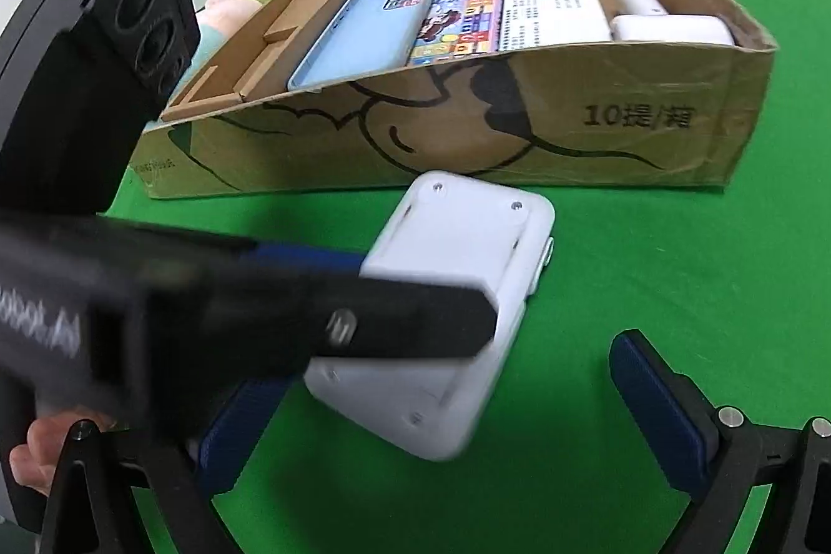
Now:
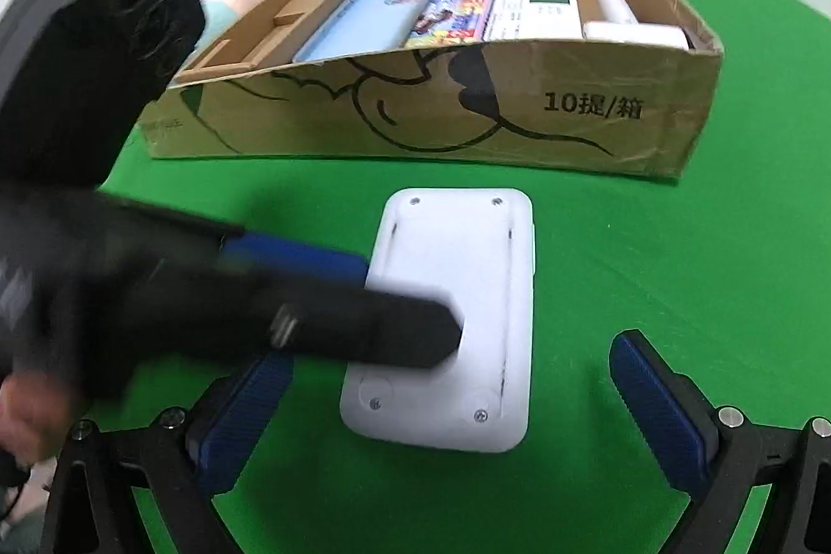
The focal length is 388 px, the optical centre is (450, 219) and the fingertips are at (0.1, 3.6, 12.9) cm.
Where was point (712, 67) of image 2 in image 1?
[765, 66]
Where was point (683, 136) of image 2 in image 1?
[733, 142]
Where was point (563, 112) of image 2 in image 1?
[605, 126]
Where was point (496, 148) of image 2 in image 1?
[527, 170]
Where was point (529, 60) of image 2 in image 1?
[565, 70]
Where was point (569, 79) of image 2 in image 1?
[611, 88]
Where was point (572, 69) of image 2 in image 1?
[615, 77]
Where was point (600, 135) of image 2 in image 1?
[644, 148]
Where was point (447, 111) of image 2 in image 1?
[472, 133]
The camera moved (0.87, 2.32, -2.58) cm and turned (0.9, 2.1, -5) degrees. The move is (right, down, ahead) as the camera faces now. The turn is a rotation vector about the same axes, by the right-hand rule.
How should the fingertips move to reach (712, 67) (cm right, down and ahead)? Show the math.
Same point in image 1: (765, 66)
Lens distortion: too large to triangulate
Depth ≈ 15.6 cm
Right of the camera ≈ 13.6 cm
Down from the camera ≈ -7.9 cm
Offset = (right, down, depth) − fingertips = (13.6, -7.9, 15.6) − (0.1, 3.6, 12.9) = (13.5, -11.5, 2.7) cm
Between the fingers? no
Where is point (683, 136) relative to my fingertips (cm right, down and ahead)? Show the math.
Same point in image 1: (733, 142)
Lens distortion: large, but it has little effect on this depth
With the camera's turn undone = (733, 142) rotated by (-0.9, -2.1, 5) degrees = (716, 174)
Shift in y = 174 − 136 = 38 px
Pixels from centre = 174 − 219 = -45 px
Depth = (focal length × move down − pixels from centre × move ahead) / shift = (388 × 2.32 − (-45) × (-2.58)) / 38 = (900.16 − 116.1) / 38 = 784.06 / 38 = 20.6 cm
Right of the camera ≈ 14.5 cm
Down from the camera ≈ -5.2 cm
Offset = (right, down, depth) − fingertips = (14.5, -5.2, 20.6) − (0.1, 3.6, 12.9) = (14.4, -8.8, 7.7) cm
Between the fingers? no
